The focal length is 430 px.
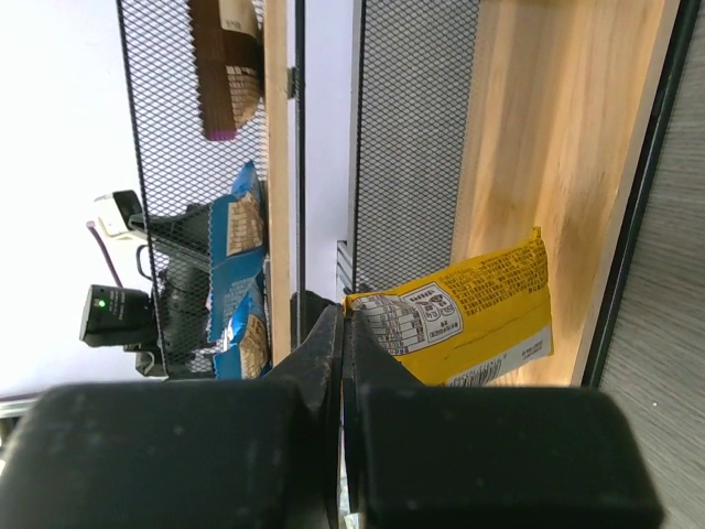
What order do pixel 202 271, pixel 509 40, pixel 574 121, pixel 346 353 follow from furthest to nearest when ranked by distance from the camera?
pixel 202 271 > pixel 509 40 > pixel 574 121 > pixel 346 353

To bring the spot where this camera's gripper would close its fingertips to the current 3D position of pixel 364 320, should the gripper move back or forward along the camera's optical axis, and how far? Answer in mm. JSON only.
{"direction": "back", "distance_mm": 23}

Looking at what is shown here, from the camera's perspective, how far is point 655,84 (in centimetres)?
17.5

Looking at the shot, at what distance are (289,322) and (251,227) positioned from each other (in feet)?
0.152

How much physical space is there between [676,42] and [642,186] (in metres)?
0.057

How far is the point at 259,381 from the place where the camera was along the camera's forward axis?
0.116 feet

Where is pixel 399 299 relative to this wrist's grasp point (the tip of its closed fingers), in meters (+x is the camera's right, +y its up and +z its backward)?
(0.019, 0.005, -0.008)

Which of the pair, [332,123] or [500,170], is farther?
[332,123]

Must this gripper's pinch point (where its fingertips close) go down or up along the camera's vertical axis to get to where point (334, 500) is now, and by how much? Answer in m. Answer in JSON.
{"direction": "down", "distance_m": 0.024}

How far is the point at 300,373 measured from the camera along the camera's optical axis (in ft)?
0.281

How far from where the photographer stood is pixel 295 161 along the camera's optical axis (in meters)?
0.157

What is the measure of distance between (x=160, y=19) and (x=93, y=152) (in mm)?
572

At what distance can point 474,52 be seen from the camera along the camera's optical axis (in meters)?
0.300

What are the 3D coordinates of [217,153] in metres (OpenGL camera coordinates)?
(-0.094, 0.076, -0.296)

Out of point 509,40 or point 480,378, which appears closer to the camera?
point 480,378

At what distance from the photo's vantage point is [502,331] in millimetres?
176

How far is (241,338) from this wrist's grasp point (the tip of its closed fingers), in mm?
71

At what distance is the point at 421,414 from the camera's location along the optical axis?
0.033 metres

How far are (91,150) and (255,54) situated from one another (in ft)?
2.286

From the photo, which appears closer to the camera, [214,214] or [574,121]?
[214,214]

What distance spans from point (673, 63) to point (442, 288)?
0.431ft

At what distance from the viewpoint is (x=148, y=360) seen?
0.487m

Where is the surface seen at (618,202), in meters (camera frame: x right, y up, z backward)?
(0.119, 0.028, -0.192)

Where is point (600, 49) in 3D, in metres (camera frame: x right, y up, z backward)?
(0.113, 0.098, -0.194)

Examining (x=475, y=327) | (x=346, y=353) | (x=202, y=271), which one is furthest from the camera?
(x=202, y=271)

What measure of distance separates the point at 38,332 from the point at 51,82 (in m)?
0.456

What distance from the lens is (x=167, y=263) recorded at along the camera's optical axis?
0.421 m
